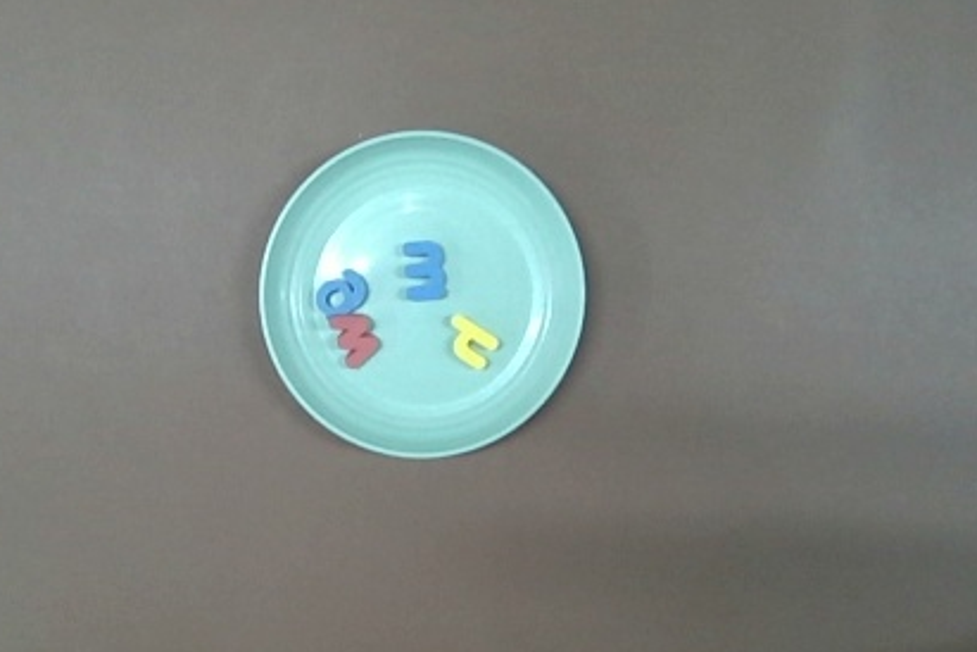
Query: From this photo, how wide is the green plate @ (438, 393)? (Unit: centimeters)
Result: About 19.9 cm.
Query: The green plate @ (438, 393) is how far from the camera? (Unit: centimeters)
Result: 59.2 cm.
